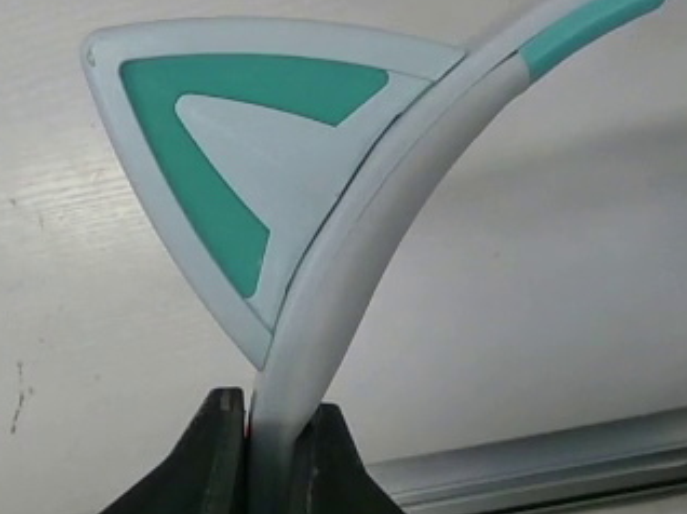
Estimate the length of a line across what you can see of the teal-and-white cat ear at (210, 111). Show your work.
Physical size ~ 4.0 cm
Edges: (94, 36), (340, 196)
Size in the image = sqrt((340 - 94)**2 + (196 - 36)**2) = 293 px
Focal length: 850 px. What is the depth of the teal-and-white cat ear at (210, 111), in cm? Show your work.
Distance = focal length * physical size / size in the image = 850 * 4.0 / 293 = 11.6 cm
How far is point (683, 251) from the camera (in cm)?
41.5
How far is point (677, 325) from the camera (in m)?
0.421
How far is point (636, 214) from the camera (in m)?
0.415
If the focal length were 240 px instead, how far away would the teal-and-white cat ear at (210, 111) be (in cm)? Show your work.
Distance = focal length * physical size / size in the image = 240 * 4.0 / 293 = 3.3 cm
